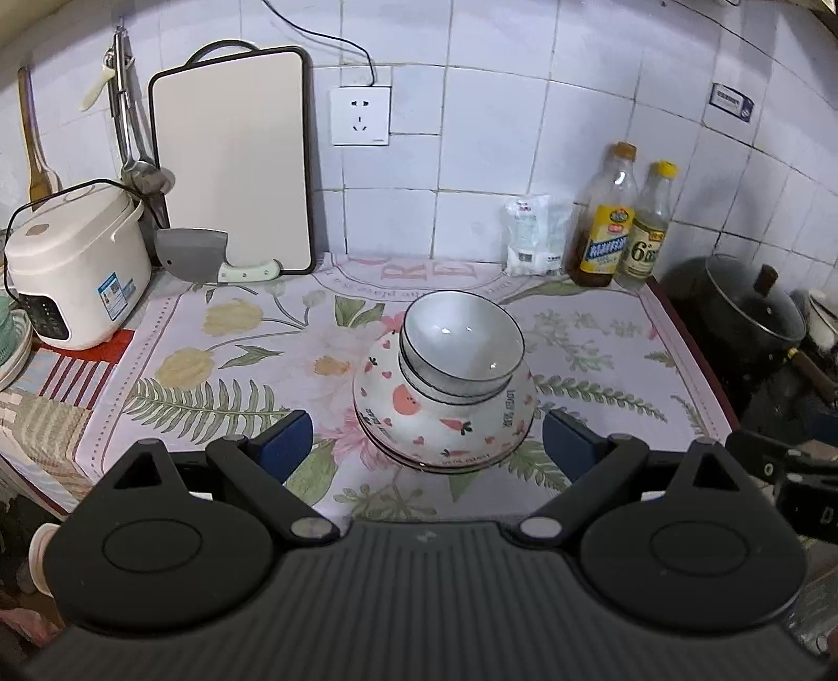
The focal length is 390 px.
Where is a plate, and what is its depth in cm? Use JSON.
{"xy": [426, 434], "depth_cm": 40.2}
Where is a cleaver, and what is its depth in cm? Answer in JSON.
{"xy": [190, 254], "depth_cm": 58.0}
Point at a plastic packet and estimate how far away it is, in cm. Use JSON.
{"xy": [537, 226], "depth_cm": 60.5}
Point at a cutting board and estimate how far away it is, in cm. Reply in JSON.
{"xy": [228, 119], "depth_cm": 47.3}
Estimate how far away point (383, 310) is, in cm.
57.5
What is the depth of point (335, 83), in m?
0.48
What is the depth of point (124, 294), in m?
0.49
